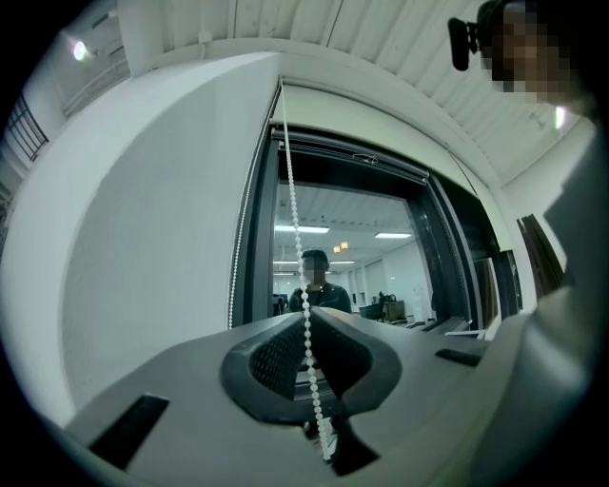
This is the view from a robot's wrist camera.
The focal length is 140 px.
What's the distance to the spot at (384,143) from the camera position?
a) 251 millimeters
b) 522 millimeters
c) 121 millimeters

b

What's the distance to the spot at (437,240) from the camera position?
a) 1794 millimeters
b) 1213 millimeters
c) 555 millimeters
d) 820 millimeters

c

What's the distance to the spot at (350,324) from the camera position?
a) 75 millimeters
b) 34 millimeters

a

